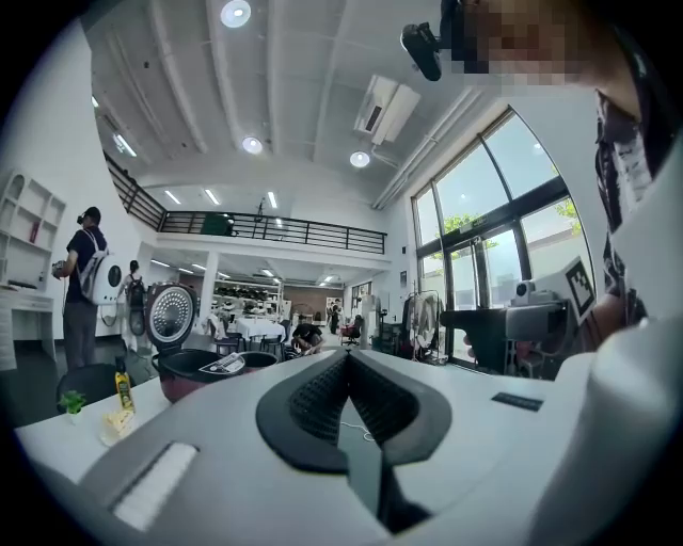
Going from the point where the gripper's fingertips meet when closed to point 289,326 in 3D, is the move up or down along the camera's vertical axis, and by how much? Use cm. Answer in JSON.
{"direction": "down", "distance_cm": 101.9}

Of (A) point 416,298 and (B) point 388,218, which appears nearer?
(A) point 416,298

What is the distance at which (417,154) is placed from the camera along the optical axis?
3.208m

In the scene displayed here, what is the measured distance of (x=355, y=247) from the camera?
17.087 feet

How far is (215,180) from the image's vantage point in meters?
4.359

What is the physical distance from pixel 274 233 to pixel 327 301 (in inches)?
173.94

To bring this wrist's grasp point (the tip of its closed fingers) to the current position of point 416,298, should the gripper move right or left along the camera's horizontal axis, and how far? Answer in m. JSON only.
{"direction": "right", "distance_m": 1.523}

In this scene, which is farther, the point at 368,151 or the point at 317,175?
the point at 317,175

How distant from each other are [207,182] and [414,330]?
7774 millimetres

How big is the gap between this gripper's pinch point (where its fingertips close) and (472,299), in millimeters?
3437

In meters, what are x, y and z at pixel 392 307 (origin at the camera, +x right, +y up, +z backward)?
(1.482, -1.141, -4.760)

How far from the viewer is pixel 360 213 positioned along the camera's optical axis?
5558 millimetres

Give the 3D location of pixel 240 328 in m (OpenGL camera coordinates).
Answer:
(-1.835, -1.041, -2.484)

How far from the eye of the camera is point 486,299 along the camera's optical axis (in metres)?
2.224

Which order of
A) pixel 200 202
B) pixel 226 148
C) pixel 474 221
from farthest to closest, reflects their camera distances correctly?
1. pixel 200 202
2. pixel 226 148
3. pixel 474 221

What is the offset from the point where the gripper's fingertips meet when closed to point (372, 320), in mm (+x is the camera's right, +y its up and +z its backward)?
(937, -1572, -4945)

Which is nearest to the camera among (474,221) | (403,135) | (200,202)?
(474,221)

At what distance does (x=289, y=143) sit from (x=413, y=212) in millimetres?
4617

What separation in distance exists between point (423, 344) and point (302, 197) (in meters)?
5.562

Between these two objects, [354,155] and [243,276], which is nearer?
[354,155]

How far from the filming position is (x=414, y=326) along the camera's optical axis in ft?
10.060

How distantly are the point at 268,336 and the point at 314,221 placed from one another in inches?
144.93

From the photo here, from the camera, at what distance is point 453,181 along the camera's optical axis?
3.120 metres

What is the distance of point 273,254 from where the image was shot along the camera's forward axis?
13.823 feet

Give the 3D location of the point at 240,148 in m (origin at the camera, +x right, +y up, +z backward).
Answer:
(-3.668, 4.345, -4.312)

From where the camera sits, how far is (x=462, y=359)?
246.6 cm

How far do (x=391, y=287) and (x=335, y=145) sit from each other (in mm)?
4877
